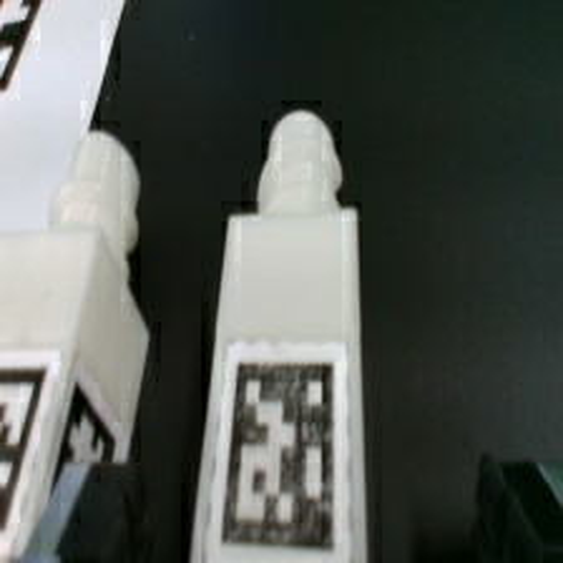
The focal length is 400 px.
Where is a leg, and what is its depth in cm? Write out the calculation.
Location: (282, 327)
Endpoints: (217, 336), (358, 336)
Span in pixels = 358 − 217 = 141 px
Actual span ≈ 2.8 cm
Distance from the camera = focal length × actual span / span in pixels = 400 × 2.8 / 141 = 7.9 cm
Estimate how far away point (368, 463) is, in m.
0.100
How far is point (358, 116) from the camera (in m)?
0.142
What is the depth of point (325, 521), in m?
0.066
